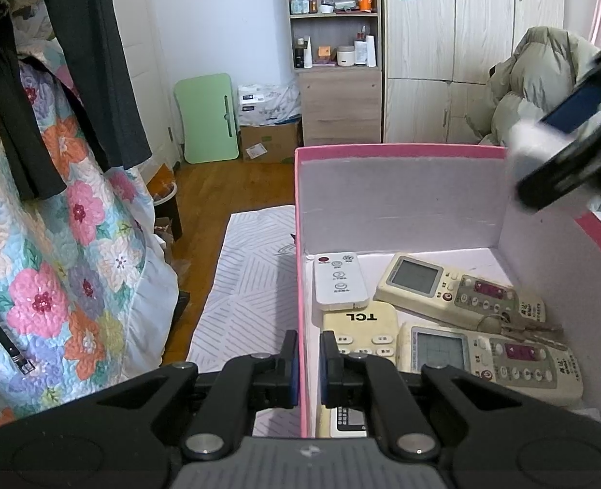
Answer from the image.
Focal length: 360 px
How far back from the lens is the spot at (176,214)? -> 1.571 meters or so.
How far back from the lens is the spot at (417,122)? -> 1.870 meters or so.
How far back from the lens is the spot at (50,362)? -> 0.595 meters or so.
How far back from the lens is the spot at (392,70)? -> 1.708 meters or so.
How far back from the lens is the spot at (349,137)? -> 1.967 meters or so.
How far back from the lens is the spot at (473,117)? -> 1.235 meters or so.
